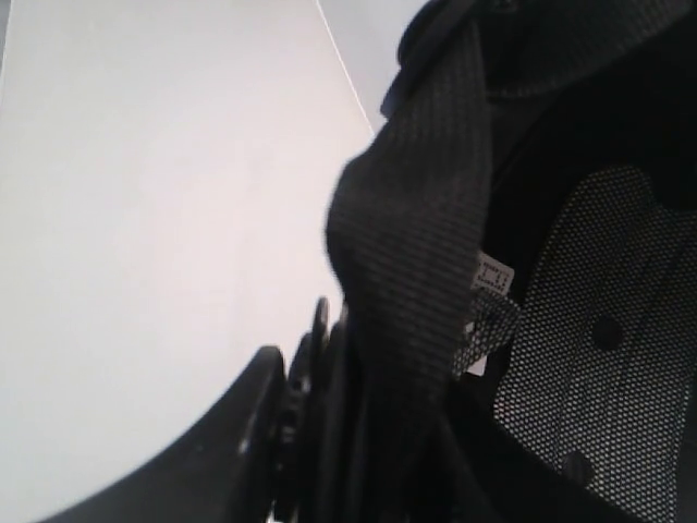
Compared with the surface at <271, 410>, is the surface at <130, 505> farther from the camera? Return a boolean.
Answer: False
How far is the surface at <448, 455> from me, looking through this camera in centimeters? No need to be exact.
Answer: Around 8 centimetres.
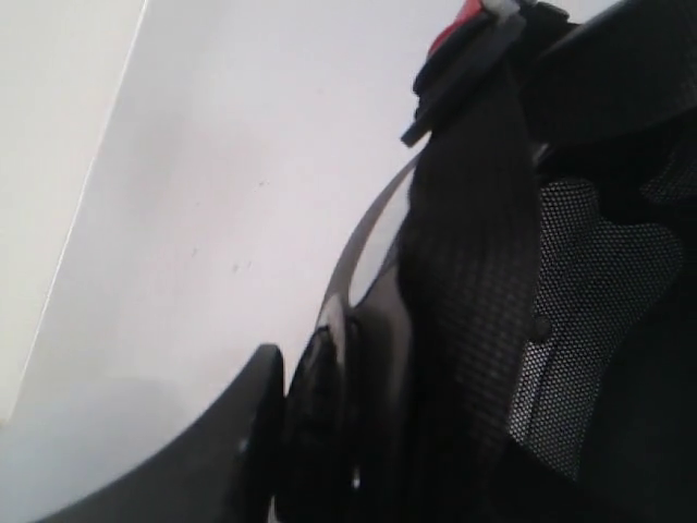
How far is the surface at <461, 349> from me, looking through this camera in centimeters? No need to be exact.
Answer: Around 7 centimetres.
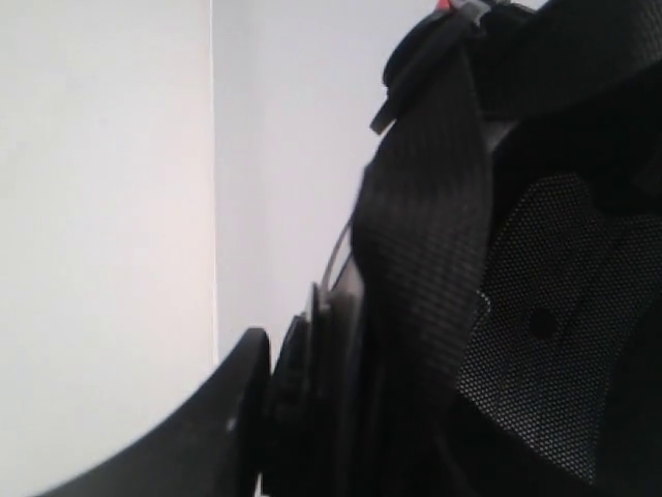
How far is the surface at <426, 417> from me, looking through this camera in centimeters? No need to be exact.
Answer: Around 8 centimetres.
